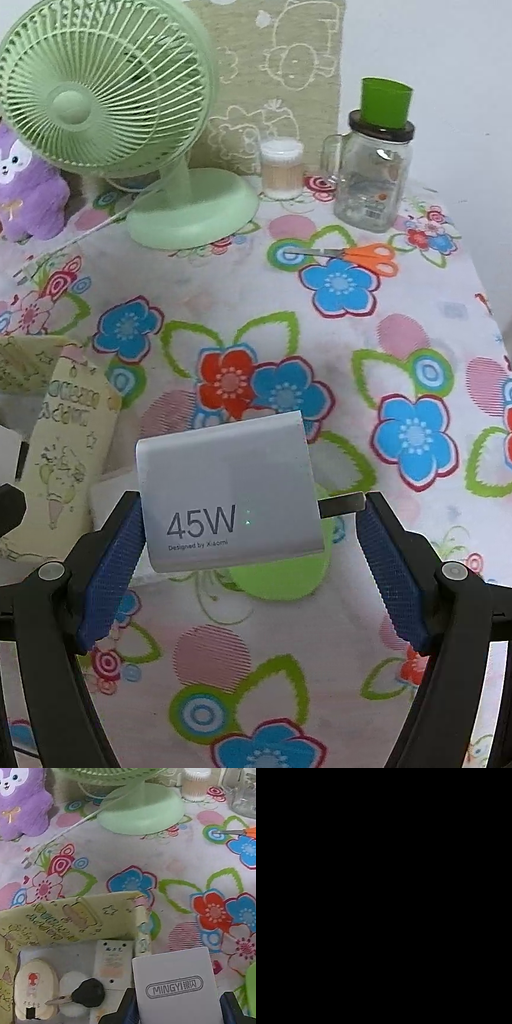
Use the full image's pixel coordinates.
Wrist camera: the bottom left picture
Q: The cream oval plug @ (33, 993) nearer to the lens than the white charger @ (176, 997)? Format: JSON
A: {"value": false}
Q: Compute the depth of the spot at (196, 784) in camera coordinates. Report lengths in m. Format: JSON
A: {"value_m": 0.426}
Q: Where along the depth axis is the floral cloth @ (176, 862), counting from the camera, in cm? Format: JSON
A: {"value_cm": 36.2}
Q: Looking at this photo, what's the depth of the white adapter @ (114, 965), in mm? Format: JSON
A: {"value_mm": 250}
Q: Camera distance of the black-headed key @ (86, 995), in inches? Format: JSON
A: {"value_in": 8.9}
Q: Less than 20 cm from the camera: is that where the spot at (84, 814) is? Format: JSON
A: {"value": false}
